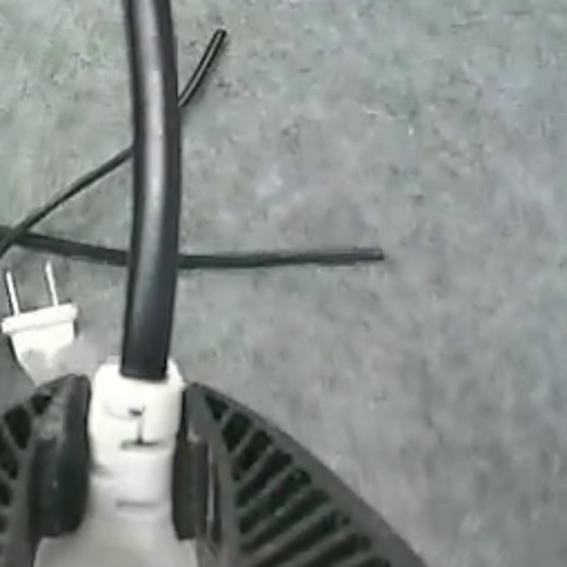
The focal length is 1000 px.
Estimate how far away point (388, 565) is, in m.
0.09
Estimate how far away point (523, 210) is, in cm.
35.6
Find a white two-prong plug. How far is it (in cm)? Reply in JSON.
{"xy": [41, 332], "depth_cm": 31.0}
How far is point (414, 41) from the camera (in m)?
0.37
